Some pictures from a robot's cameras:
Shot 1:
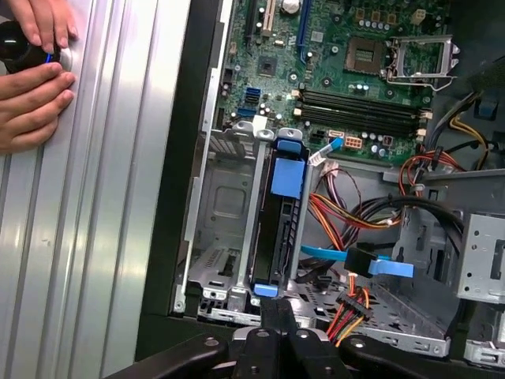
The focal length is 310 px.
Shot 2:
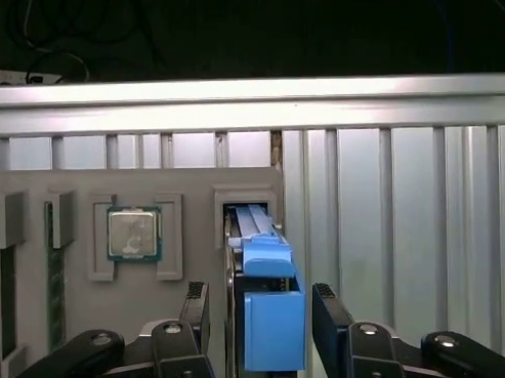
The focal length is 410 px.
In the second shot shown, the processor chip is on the left.
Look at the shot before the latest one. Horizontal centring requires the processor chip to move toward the left.
